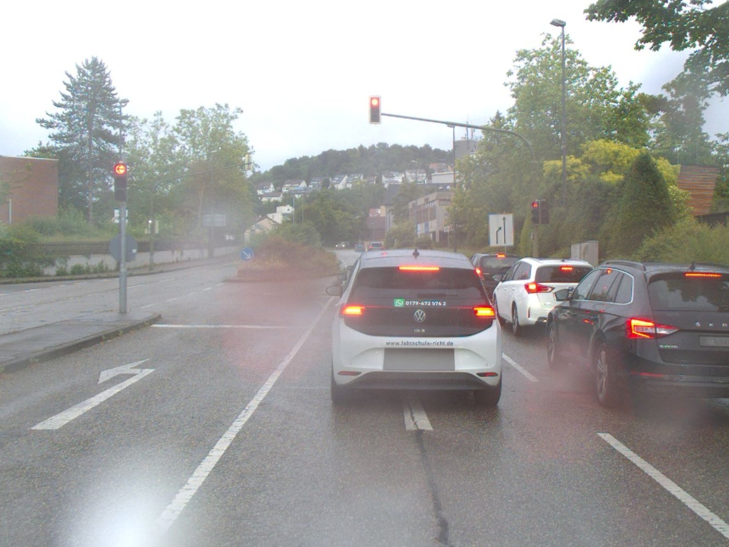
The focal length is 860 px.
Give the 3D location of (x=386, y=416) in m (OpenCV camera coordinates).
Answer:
(0.21, 1.30, 8.21)

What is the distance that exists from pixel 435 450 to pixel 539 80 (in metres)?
52.7

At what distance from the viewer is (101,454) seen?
6724mm

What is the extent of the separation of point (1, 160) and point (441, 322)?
79.7m

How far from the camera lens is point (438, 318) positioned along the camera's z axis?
27.5 feet

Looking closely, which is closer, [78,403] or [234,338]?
[78,403]

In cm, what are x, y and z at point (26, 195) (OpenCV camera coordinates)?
(-3138, -693, 8088)

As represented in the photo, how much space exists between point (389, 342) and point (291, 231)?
36.6 meters

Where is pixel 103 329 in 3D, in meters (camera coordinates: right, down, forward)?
(-4.60, 0.94, 15.35)

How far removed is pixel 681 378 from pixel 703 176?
198 feet

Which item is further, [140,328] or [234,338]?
[140,328]

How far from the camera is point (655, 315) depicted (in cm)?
810

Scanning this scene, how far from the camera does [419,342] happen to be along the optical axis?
825 centimetres

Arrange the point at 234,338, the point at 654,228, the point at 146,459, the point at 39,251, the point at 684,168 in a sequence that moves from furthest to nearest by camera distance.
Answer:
1. the point at 684,168
2. the point at 39,251
3. the point at 654,228
4. the point at 234,338
5. the point at 146,459

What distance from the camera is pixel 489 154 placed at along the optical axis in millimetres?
58875

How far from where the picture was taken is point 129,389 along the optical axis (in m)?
9.83

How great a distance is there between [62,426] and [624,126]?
2180 inches

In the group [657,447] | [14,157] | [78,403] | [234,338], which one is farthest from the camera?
[14,157]

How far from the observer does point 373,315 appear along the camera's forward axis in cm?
843

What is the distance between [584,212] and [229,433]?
26.6 m

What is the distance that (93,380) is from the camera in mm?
10293

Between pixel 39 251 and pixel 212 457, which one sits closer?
pixel 212 457

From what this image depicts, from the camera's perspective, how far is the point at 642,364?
26.5ft
